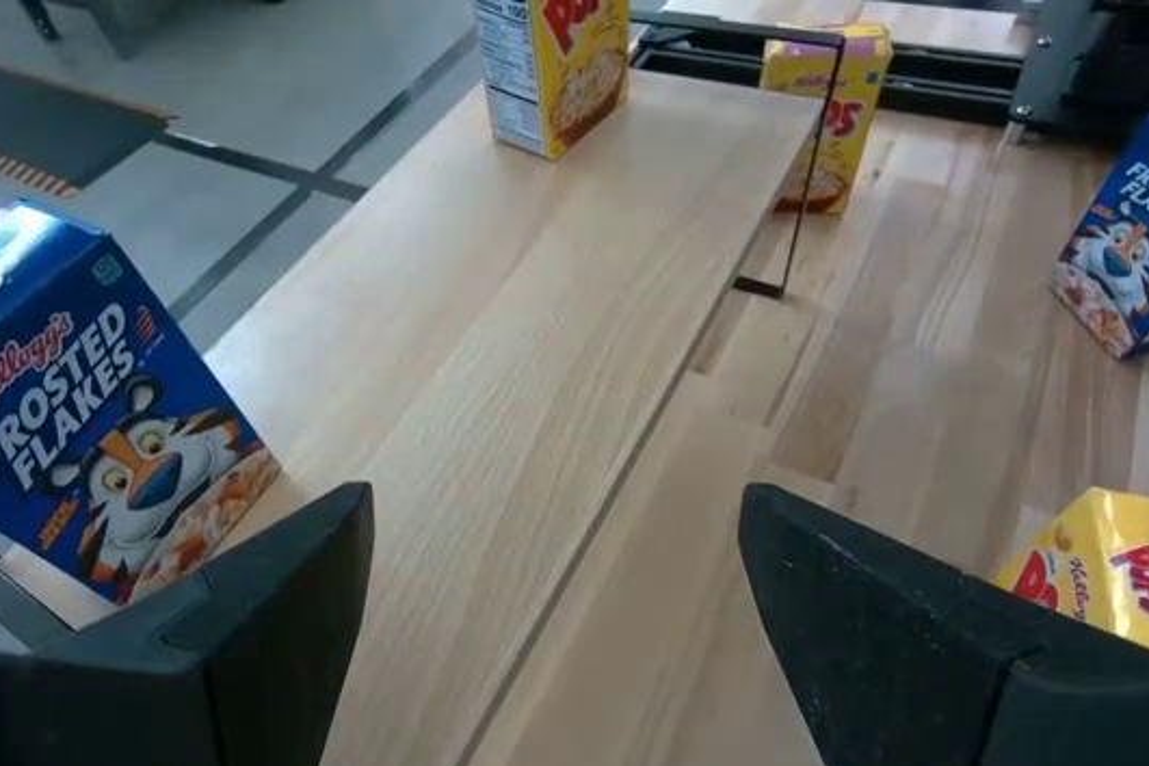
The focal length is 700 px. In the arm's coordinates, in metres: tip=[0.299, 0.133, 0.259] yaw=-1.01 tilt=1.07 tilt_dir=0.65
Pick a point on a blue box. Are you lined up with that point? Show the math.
Blue box: pixel (53, 423)
Going straight down, the gripper lands at: (608, 735)
Gap right in the image ≈ -0.138 m
Gap up in the image ≈ 0.059 m
Image right, in the arm's axes = (cos(yaw), sin(yaw)) = (cos(-1.01), sin(-1.01)) = (0.532, -0.847)
Image up, in the arm's axes = (-sin(yaw), cos(yaw)) = (0.847, 0.532)
Move = gap right * image right + gap up * image up = -0.138 * (0.532, -0.847) + 0.059 * (0.847, 0.532) = (-0.023, 0.148) m
Target = tip + move = (0.299, 0.133) + (-0.023, 0.148) = (0.276, 0.281) m
Distance to move = sqrt((-0.023)^2 + 0.148^2) = 0.150 m
Lined up (within 0.02 m)? 0.150 >= 0.02, so no
